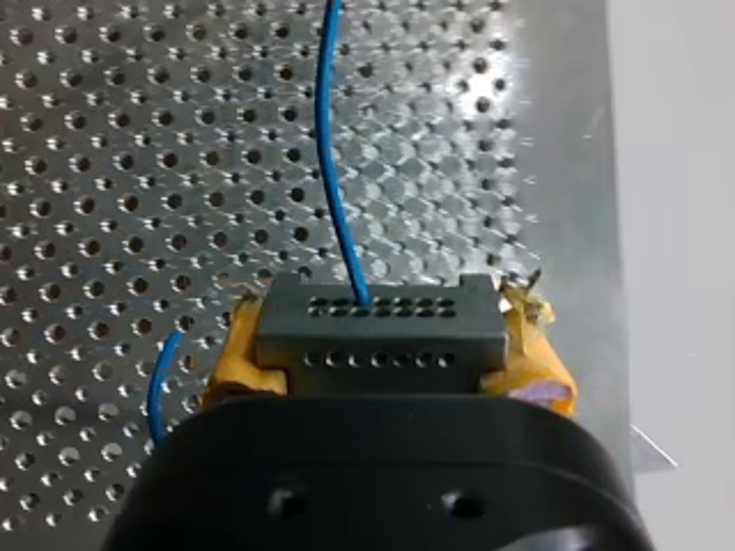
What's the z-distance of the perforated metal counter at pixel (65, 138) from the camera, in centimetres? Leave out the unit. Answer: 33.5
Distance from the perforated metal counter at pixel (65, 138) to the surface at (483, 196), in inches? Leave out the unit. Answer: 8.3
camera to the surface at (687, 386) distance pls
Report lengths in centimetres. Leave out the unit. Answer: 40.6
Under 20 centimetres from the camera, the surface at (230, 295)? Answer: no
